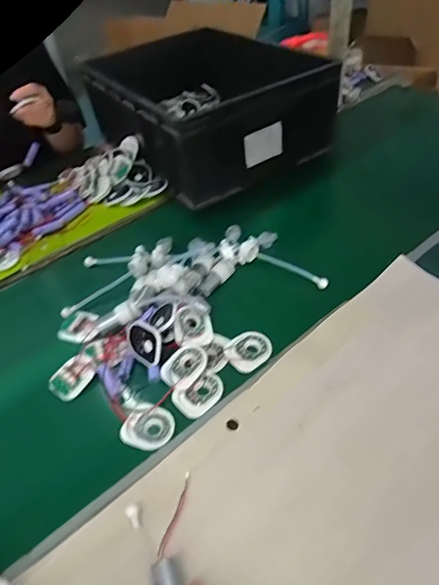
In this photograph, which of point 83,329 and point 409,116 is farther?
point 409,116

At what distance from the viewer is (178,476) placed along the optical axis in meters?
0.44

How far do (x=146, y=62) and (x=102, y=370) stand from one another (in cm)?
89.5

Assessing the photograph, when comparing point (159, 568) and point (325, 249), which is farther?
point (325, 249)

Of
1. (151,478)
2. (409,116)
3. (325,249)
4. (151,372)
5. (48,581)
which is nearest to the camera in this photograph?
(48,581)

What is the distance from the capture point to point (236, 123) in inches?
29.38

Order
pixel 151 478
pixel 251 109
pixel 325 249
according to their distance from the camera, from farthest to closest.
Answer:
pixel 325 249 → pixel 251 109 → pixel 151 478

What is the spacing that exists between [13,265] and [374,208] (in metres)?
1.06

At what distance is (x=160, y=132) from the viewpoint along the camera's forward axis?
734 millimetres

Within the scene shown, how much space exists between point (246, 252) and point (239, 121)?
0.816 ft

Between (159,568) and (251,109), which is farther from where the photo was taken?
(251,109)

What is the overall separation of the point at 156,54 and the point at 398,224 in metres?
0.84

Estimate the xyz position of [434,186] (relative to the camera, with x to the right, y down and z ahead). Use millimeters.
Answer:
(578, -285, 1159)

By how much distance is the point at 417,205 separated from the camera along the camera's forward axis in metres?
1.24

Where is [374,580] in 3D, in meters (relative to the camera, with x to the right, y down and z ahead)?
(0.136, 0.252, 0.378)

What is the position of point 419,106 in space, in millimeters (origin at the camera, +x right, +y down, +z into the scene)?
(497, -463, 1072)

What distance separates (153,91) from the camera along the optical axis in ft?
3.83

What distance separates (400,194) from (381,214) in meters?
0.10

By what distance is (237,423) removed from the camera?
47.6cm

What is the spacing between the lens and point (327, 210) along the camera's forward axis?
919 millimetres

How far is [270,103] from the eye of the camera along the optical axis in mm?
753

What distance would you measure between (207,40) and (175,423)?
3.002ft

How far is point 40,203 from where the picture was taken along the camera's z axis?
0.83m
